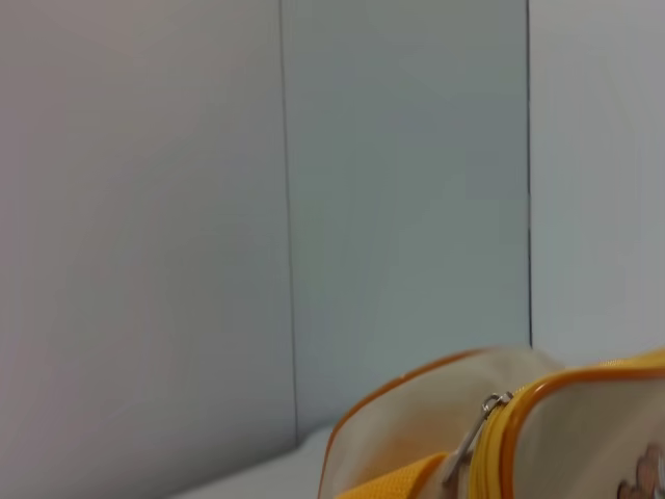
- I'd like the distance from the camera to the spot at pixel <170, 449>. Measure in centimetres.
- 48.6 cm.
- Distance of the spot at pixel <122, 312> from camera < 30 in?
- Yep.
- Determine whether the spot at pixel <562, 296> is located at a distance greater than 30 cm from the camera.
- Yep.
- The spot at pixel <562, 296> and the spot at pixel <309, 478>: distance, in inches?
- 18.6 in.
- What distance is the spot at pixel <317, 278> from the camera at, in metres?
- 0.583 m.
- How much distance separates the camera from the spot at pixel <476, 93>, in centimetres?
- 74.9 cm.
